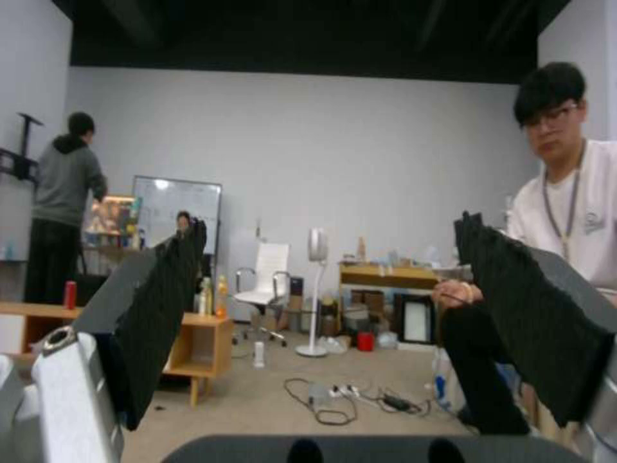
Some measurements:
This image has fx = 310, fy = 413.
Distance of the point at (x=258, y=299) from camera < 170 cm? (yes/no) no
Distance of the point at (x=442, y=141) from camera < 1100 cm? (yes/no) yes
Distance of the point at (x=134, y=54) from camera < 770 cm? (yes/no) yes
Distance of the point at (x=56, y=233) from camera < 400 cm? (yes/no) yes
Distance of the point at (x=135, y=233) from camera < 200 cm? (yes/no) no
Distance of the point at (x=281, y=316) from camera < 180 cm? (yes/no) no
